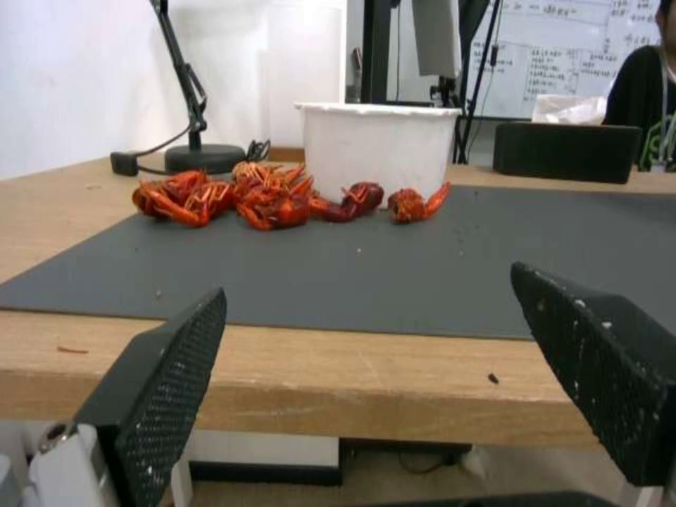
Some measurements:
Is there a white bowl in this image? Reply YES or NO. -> YES
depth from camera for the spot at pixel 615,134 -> Approximately 23.7 inches
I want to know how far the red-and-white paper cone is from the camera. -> I don't see any red-and-white paper cone in this image.
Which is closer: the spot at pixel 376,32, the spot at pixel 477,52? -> The spot at pixel 376,32
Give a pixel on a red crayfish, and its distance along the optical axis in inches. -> 260,201, 13.2 inches
